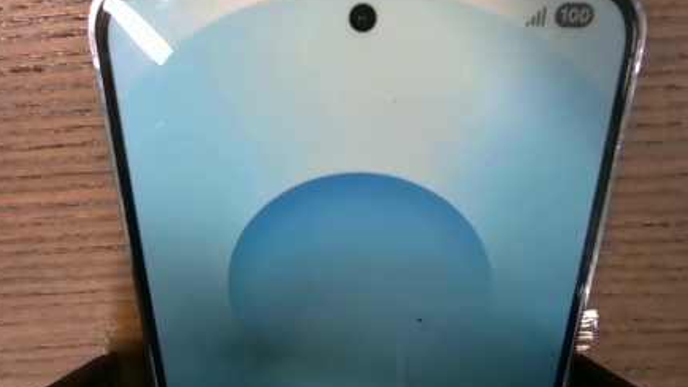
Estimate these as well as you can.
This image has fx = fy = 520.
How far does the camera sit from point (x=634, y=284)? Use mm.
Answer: 90 millimeters
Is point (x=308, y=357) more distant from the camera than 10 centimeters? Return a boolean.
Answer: false
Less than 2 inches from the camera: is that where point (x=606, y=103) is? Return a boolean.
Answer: false
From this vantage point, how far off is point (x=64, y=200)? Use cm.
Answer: 8.4 centimeters
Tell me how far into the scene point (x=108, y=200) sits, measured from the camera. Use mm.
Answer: 84 millimeters
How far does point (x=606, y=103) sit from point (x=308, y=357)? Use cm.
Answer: 6.0 centimeters
